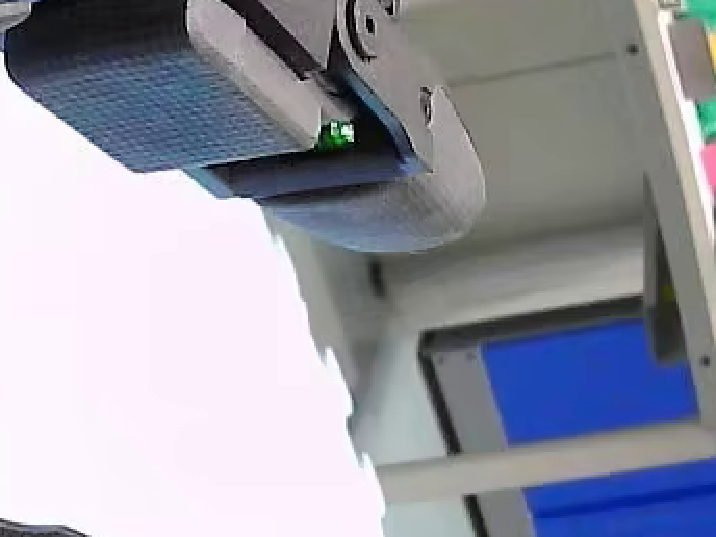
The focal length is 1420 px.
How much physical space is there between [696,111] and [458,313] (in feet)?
3.13

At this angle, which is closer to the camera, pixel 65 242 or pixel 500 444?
pixel 65 242

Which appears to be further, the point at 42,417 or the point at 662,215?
the point at 662,215

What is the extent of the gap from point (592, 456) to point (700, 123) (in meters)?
0.51

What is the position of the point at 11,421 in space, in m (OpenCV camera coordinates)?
(-0.088, 0.038, 0.350)

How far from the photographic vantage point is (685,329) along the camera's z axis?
181.6 centimetres

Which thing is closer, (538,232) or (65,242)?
(65,242)

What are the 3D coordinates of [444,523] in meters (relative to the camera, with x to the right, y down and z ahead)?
(0.170, 0.490, 2.708)

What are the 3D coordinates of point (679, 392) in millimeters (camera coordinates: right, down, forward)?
(640, 233, 2720)

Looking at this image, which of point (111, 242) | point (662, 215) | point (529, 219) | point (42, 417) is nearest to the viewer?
point (42, 417)

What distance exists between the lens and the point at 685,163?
65.01 inches

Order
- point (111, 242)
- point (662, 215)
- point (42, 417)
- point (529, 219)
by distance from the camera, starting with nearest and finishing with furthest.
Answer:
1. point (42, 417)
2. point (111, 242)
3. point (662, 215)
4. point (529, 219)

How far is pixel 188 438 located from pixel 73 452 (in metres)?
0.08

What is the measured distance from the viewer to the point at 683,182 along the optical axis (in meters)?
1.67

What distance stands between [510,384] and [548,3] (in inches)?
32.04

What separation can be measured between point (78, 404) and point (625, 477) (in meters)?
2.51

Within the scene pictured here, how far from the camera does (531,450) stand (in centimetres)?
194.7

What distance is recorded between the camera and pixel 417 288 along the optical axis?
268.4 centimetres

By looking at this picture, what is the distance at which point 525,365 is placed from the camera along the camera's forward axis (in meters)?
2.77

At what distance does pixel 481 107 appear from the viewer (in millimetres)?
2479

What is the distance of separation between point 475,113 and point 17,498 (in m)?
2.19

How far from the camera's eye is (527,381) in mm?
2786

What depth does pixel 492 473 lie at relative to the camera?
1.97 metres
